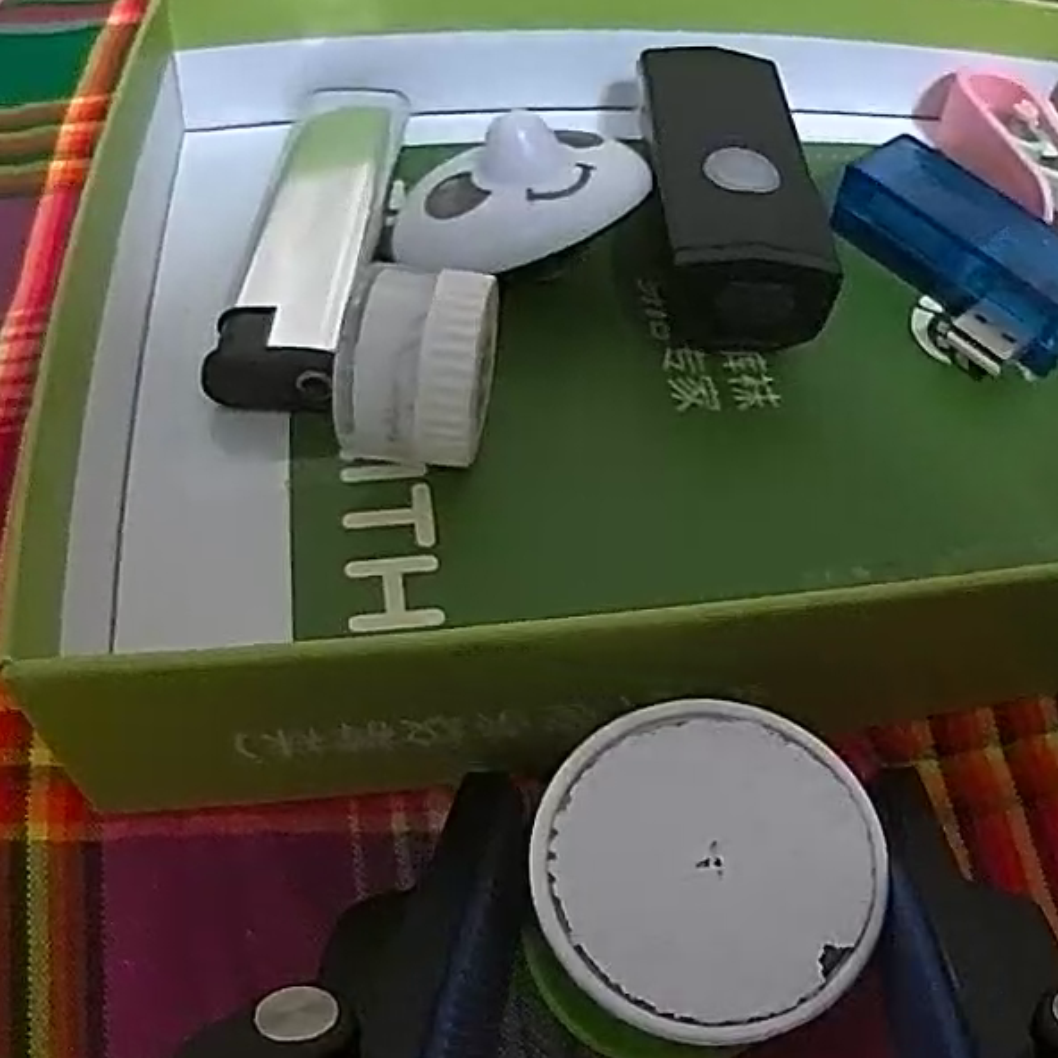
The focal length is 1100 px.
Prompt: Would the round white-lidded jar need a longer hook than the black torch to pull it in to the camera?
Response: No.

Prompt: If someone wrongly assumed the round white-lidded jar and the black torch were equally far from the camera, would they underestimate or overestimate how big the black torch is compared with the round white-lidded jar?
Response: Underestimate.

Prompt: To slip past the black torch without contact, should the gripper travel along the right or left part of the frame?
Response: Left.

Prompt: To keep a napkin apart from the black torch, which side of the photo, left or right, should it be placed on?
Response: Left.

